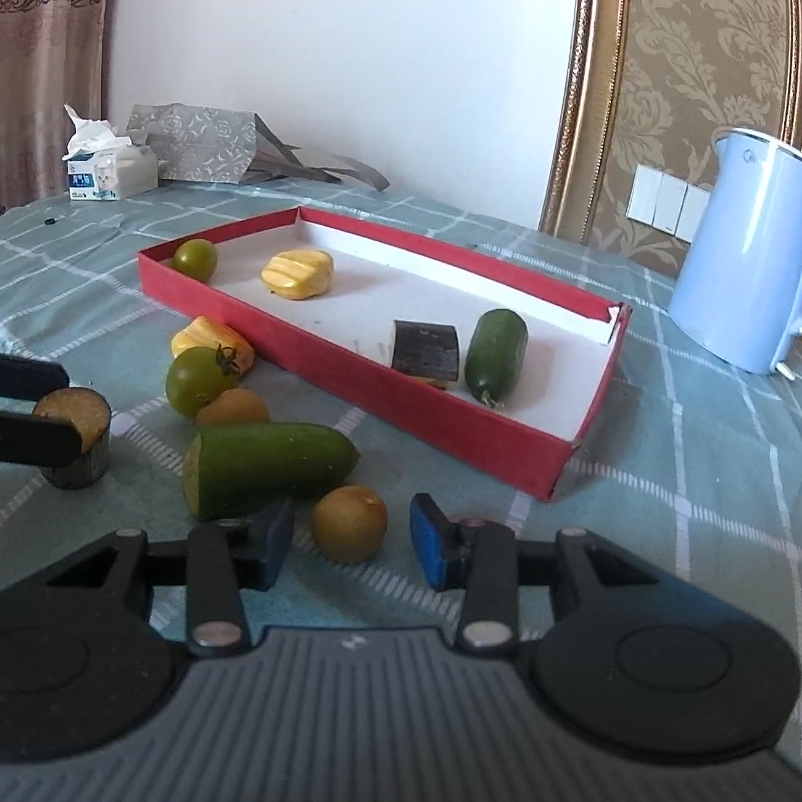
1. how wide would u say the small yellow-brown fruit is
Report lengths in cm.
3 cm.
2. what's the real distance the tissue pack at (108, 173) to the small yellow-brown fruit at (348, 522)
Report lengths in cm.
66 cm.
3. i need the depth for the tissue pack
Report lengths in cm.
56 cm.
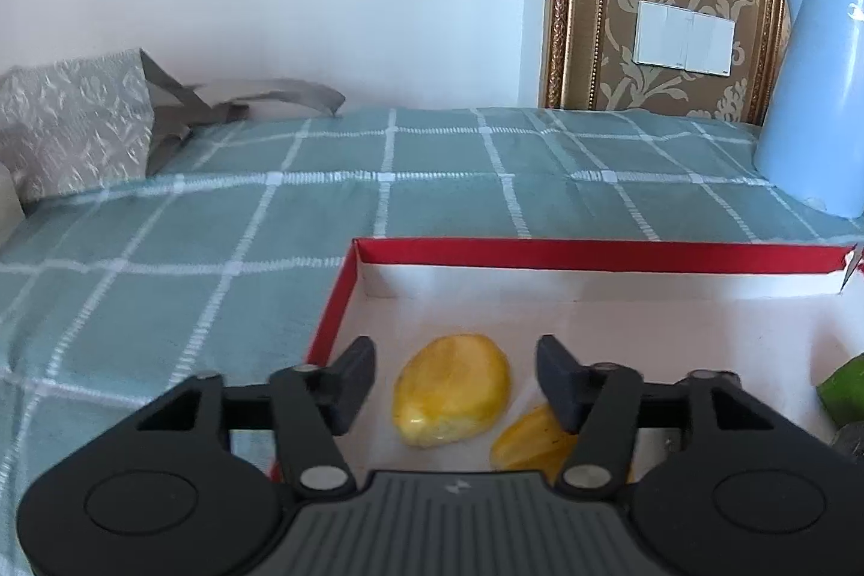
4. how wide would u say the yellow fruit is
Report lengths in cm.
4 cm.
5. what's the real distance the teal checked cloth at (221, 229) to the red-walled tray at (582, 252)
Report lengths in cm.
23 cm.
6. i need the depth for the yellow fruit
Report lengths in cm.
15 cm.
